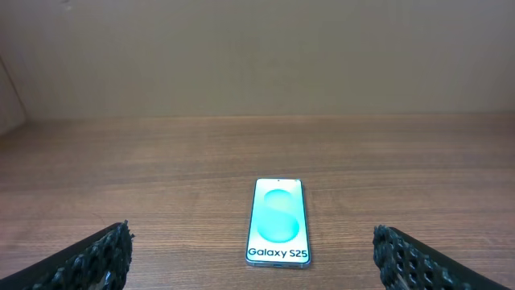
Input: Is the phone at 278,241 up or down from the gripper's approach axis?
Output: down
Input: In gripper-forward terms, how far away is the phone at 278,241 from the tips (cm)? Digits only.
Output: 14.7
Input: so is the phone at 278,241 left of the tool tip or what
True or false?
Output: false
